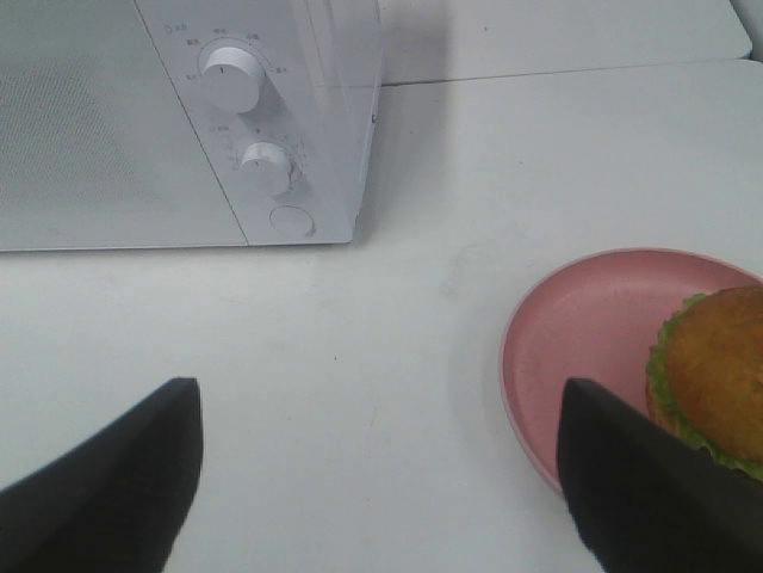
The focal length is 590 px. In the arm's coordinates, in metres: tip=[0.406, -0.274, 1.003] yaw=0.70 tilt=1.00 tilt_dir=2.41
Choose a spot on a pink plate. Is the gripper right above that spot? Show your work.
Pink plate: pixel (584, 345)
Going straight down, the gripper lands: below the image
Offset right in the image ≈ 0.094 m
Offset up in the image ≈ 0.150 m
Image right, in the arm's axes = (cos(yaw), sin(yaw)) = (cos(0.70), sin(0.70)) = (0.765, 0.644)
Image up, in the arm's axes = (-sin(yaw), cos(yaw)) = (-0.644, 0.765)
Move = offset right × image right + offset up × image up = 0.094 × (0.765, 0.644) + 0.150 × (-0.644, 0.765) = (-0.025, 0.175) m
Target = tip + move = (0.406, -0.274) + (-0.025, 0.175) = (0.381, -0.099) m
Distance to move = √((-0.025)² + 0.175²) = 0.177 m
Lined up (within 0.02 m)? 0.177 ≥ 0.02, so no
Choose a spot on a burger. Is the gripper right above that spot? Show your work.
Burger: pixel (720, 370)
Going straight down, the gripper lands: below the image
Offset right in the image ≈ 0.140 m
Offset up in the image ≈ 0.086 m
Image right, in the arm's axes = (cos(yaw), sin(yaw)) = (cos(0.70), sin(0.70)) = (0.765, 0.644)
Image up, in the arm's axes = (-sin(yaw), cos(yaw)) = (-0.644, 0.765)
Move = offset right × image right + offset up × image up = 0.140 × (0.765, 0.644) + 0.086 × (-0.644, 0.765) = (0.052, 0.156) m
Target = tip + move = (0.406, -0.274) + (0.052, 0.156) = (0.458, -0.118) m
Distance to move = √(0.052² + 0.156²) = 0.164 m
Lined up (within 0.02 m)? 0.164 ≥ 0.02, so no
